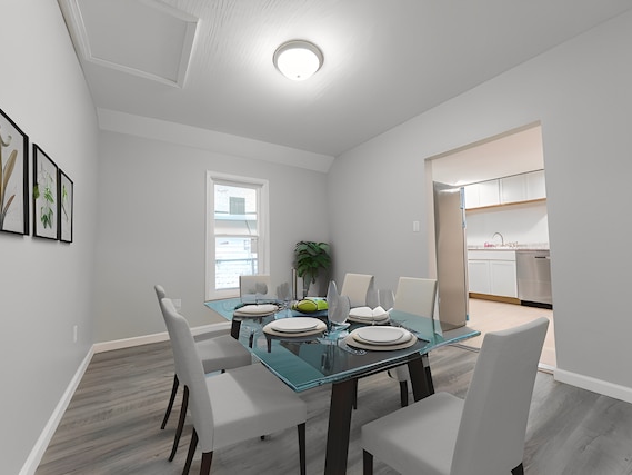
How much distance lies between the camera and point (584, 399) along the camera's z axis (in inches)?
82.2

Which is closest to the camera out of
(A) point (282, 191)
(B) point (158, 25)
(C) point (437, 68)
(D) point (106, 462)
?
(D) point (106, 462)

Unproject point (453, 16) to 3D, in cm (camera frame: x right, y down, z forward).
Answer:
(96, -155, 206)

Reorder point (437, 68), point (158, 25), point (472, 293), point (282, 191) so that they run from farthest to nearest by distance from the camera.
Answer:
1. point (472, 293)
2. point (282, 191)
3. point (437, 68)
4. point (158, 25)

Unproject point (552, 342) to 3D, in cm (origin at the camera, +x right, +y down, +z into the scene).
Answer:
(258, 114, 325)

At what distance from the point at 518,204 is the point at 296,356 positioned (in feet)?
20.0

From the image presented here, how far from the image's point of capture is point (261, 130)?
12.6 ft

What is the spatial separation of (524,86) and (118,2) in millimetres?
3238

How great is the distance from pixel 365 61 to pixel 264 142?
2113 millimetres

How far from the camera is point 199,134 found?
147 inches

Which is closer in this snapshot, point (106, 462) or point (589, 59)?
point (106, 462)

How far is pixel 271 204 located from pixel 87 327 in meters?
2.70

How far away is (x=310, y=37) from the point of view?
2.19 metres

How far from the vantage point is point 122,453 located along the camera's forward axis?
151 centimetres

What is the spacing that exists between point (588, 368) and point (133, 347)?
425cm

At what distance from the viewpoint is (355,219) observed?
14.7 ft

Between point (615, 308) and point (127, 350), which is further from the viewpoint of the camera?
point (127, 350)

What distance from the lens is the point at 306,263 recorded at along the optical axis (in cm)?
452

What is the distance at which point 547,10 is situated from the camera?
81.0 inches

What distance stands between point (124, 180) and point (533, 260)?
640 centimetres

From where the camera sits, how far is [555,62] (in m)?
2.44

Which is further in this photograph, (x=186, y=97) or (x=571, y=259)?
(x=186, y=97)

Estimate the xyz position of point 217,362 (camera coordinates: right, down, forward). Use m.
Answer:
(-0.63, 0.79, 1.81)
